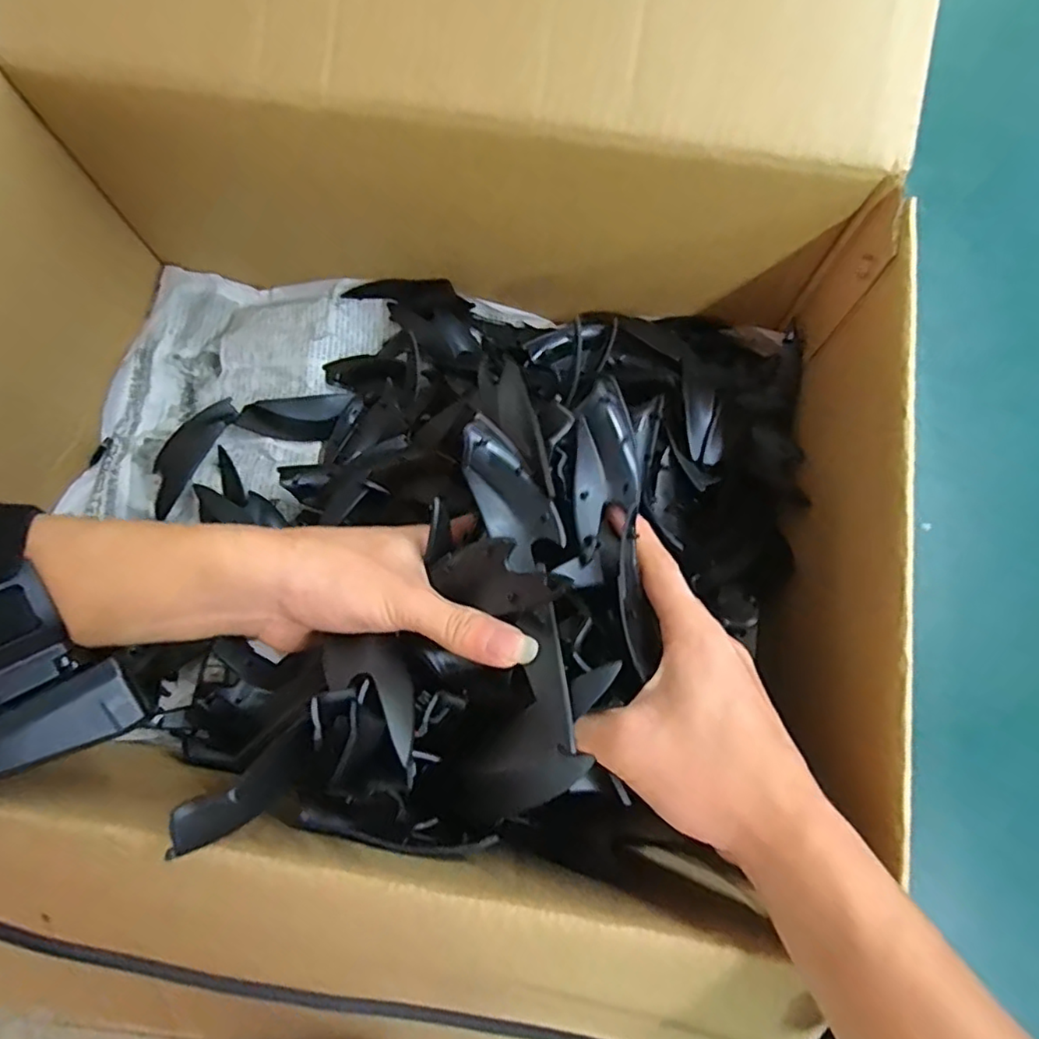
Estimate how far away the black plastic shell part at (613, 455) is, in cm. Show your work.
Opposite edges: (593, 386), (638, 508)
Real span ≈ 6.5 cm
Span in the image = √((638 - 593)² + (508 - 386)²) = 130 px
Focal length ≈ 620 px
Distance from the camera = focal length · real span / span in the image = 620 · 6.5 / 130 = 31.0 cm
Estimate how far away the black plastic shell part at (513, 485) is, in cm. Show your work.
Opposite edges: (474, 416), (562, 546)
Real span ≈ 7.4 cm
Span in the image = √((562 - 474)² + (546 - 416)²) = 157 px
Distance from the camera = focal length · real span / span in the image = 620 · 7.4 / 157 = 29.2 cm
